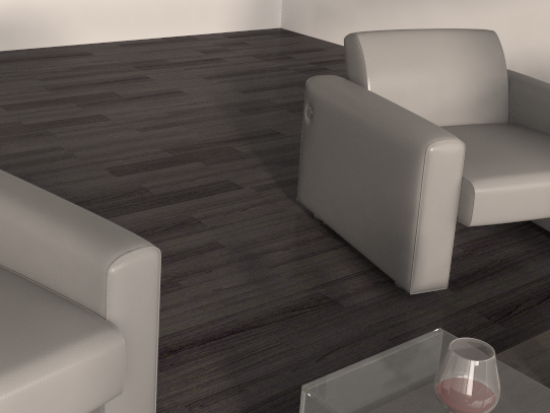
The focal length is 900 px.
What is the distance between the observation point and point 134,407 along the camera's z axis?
6.38 ft

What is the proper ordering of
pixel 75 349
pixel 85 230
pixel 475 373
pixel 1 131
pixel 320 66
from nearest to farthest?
pixel 475 373, pixel 75 349, pixel 85 230, pixel 1 131, pixel 320 66

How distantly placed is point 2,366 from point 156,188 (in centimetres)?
205

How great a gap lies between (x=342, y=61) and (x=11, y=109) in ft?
8.01

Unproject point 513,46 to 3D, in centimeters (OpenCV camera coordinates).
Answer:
(147, -98, 546)

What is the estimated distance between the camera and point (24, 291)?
1.89 metres

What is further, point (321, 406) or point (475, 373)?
point (321, 406)

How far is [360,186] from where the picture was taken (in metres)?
3.02

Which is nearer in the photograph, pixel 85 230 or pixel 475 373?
pixel 475 373

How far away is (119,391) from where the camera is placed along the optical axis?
5.95 ft

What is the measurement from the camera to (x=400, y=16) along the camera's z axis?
241 inches

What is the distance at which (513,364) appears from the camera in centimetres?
206

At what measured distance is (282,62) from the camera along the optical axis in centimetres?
595

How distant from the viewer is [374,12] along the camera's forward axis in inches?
248

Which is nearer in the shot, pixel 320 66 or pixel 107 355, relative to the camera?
pixel 107 355

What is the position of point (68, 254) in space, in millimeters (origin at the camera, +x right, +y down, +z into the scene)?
(-420, 95, 1856)

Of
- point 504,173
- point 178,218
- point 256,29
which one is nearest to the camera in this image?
point 504,173

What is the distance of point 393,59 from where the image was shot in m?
3.27

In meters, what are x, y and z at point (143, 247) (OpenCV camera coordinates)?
(-0.27, 0.08, 1.85)

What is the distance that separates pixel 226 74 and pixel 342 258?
2646 mm

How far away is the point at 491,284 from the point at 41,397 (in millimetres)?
1780

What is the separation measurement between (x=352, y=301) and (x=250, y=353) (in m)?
0.46

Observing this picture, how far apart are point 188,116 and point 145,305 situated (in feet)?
9.28
